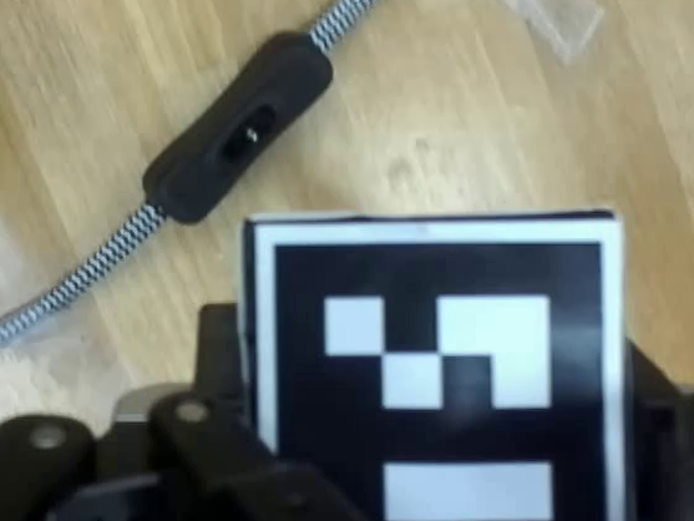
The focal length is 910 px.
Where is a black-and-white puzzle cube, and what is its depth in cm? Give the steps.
Pixel: (432, 325)
Edge pixels: (251, 388), (624, 382)
Span in pixels = √((624 - 251)² + (388 - 382)²) = 373 px
Real span ≈ 5.3 cm
Distance = focal length × real span / span in pixels = 910 × 5.3 / 373 = 12.9 cm
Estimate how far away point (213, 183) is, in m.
0.24
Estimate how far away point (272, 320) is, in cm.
13.3
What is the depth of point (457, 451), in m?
0.13
